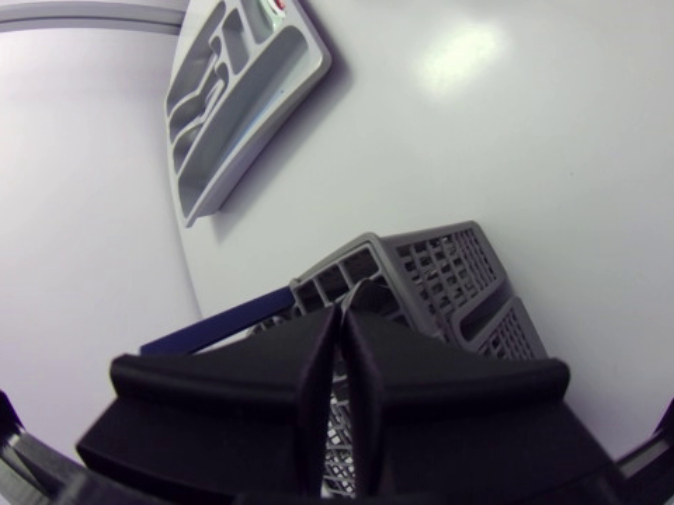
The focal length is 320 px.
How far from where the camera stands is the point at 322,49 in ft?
0.796

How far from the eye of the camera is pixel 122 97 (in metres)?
0.683

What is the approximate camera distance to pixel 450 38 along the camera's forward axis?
7.49 inches

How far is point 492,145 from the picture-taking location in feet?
0.623

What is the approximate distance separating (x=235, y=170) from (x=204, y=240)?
235 millimetres

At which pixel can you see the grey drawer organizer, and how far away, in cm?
[311, 77], 25.8 cm

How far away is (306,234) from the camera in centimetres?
34.2

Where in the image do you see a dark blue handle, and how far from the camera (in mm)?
(219, 326), 141 mm

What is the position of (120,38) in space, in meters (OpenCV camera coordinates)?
(-0.752, -0.713, 0.712)

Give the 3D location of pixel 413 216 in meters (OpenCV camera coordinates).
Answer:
(0.061, -0.028, 0.246)

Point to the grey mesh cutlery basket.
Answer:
(450,267)

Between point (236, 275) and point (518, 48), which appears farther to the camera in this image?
point (236, 275)

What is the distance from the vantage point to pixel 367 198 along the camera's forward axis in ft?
0.908

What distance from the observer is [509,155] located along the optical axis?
7.21 inches

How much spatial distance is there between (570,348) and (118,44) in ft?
4.218

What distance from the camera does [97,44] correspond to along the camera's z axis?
0.646 metres

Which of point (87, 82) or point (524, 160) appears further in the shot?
point (87, 82)

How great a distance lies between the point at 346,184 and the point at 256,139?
116 mm

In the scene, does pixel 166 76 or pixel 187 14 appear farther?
pixel 166 76

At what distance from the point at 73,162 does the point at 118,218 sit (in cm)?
19.9
